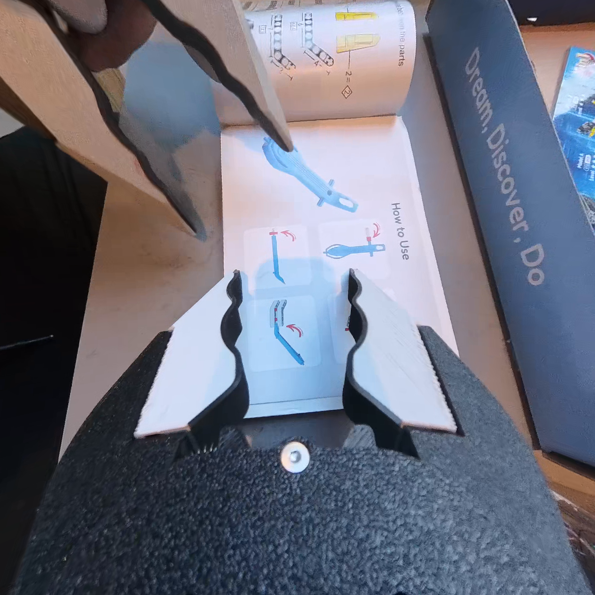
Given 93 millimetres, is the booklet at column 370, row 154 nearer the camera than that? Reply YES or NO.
NO
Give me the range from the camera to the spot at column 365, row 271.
approximately 157 millimetres
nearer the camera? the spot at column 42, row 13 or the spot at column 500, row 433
the spot at column 500, row 433
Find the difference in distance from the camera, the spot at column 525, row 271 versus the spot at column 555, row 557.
approximately 88 millimetres
